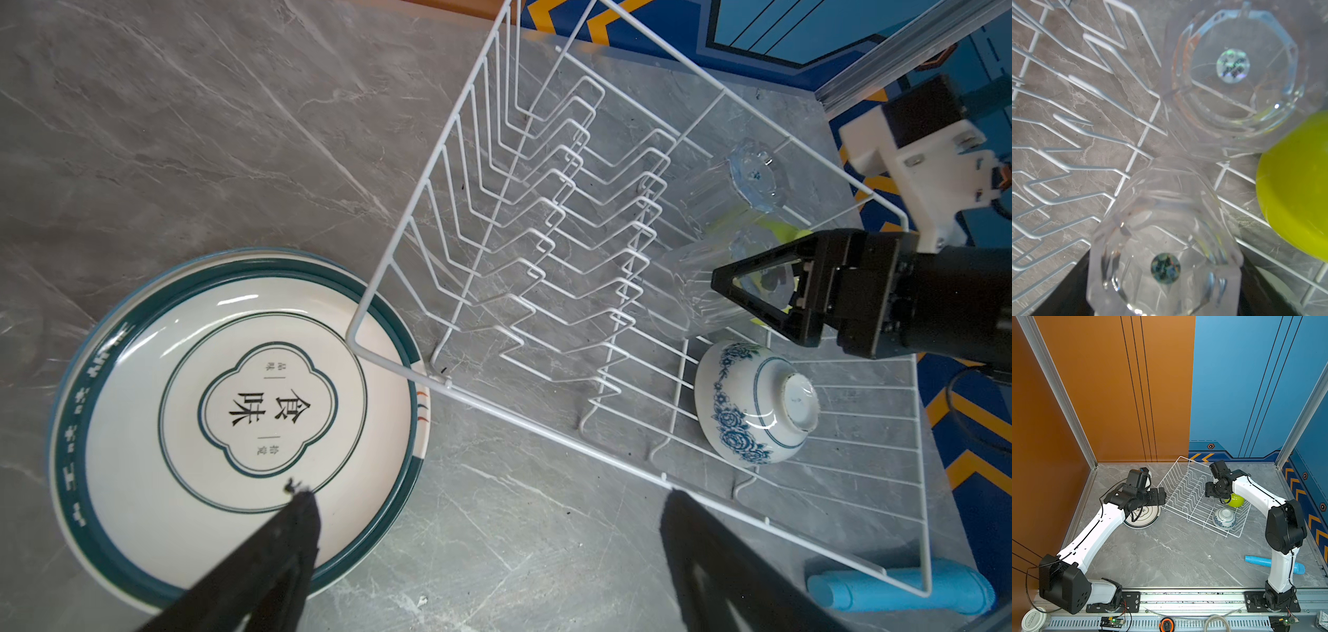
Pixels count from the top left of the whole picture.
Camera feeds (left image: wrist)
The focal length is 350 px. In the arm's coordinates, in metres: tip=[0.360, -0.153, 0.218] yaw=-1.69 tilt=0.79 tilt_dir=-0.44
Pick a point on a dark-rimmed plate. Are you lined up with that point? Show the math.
Dark-rimmed plate: pixel (234, 422)
Where the gripper would land if it went straight down: (416, 455)
Offset right in the image ≈ -0.112 m
Offset up in the image ≈ 0.021 m
Image right, in the arm's axes = (cos(yaw), sin(yaw)) = (cos(-1.69), sin(-1.69)) = (-0.119, -0.993)
Image up, in the arm's axes = (-sin(yaw), cos(yaw)) = (0.993, -0.119)
Move = offset right × image right + offset up × image up = -0.112 × (-0.119, -0.993) + 0.021 × (0.993, -0.119) = (0.034, 0.109) m
Goal = tip + move = (0.360, -0.153) + (0.034, 0.109) = (0.394, -0.044) m
Distance to move = √(0.034² + 0.109²) = 0.114 m
Lined up (within 0.02 m)? 0.114 ≥ 0.02, so no
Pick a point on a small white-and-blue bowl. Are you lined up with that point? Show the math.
Small white-and-blue bowl: pixel (750, 403)
Where the gripper would land if it went straight down: (416, 455)
Offset right in the image ≈ 0.285 m
Offset up in the image ≈ 0.032 m
Image right, in the arm's axes = (cos(yaw), sin(yaw)) = (cos(-1.69), sin(-1.69)) = (-0.119, -0.993)
Image up, in the arm's axes = (-sin(yaw), cos(yaw)) = (0.993, -0.119)
Move = offset right × image right + offset up × image up = 0.285 × (-0.119, -0.993) + 0.032 × (0.993, -0.119) = (-0.002, -0.287) m
Goal = tip + move = (0.360, -0.153) + (-0.002, -0.287) = (0.358, -0.440) m
Distance to move = √((-0.002)² + (-0.287)²) = 0.287 m
Lined up (within 0.02 m)? 0.287 ≥ 0.02, so no
